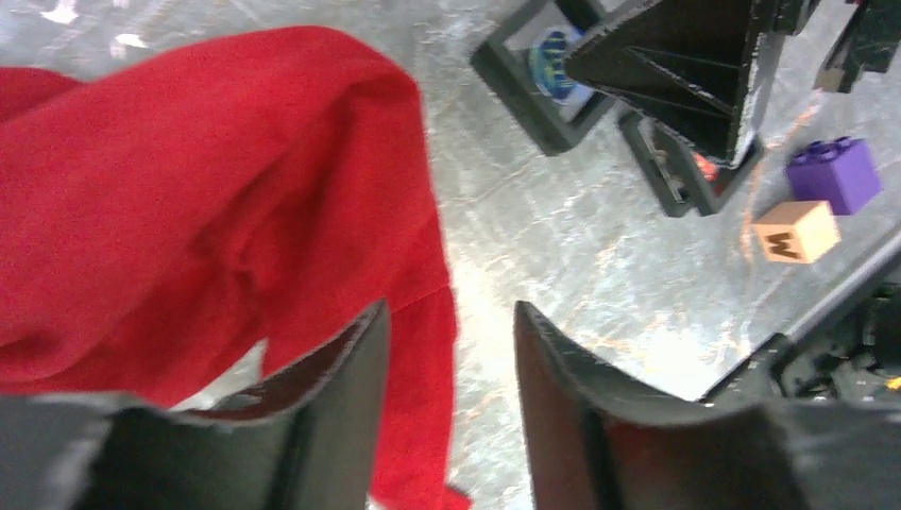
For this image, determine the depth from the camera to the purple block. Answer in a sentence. The purple block has a depth from the camera of 11.2 inches.
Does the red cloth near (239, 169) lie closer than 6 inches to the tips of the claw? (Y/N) Y
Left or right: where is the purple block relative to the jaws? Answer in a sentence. Measured against the claw, the purple block lies right.
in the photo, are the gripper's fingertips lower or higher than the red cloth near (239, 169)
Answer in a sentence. The gripper's fingertips are lower in the photo.
